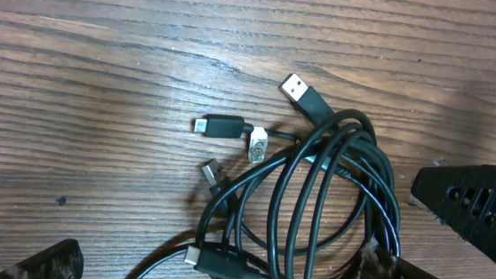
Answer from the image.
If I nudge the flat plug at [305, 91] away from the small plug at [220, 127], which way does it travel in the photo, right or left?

Right.

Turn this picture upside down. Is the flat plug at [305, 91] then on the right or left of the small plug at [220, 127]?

Left.

